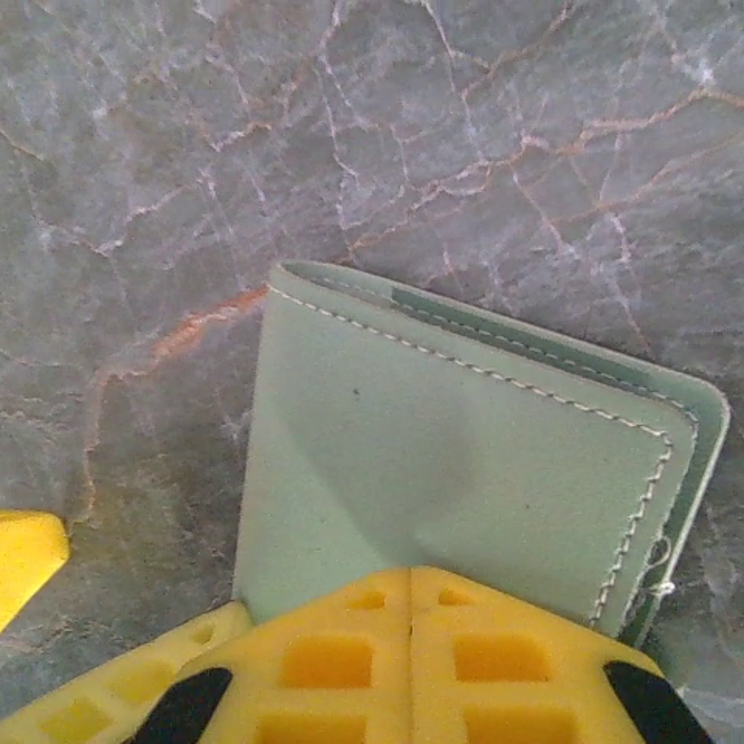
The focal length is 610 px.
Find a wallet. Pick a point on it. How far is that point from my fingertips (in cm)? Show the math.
Where the fingertips would meet: at (413, 594), depth ≈ 9.3 cm
Wallet: at (430, 430), depth ≈ 9.2 cm
Ahead = object depth - fingertip depth = 9.2 - 9.3 = -0.1 cm
Right of the fingertips ≈ 0.3 cm
Down from the fingertips ≈ -2.6 cm
Total distance = √(ahead² + right² + down²) = √((-0.1)² + 0.3² + (-2.6)²) = 2.6 cm
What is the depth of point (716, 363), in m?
0.088
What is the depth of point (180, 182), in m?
0.134
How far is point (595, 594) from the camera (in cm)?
8.4
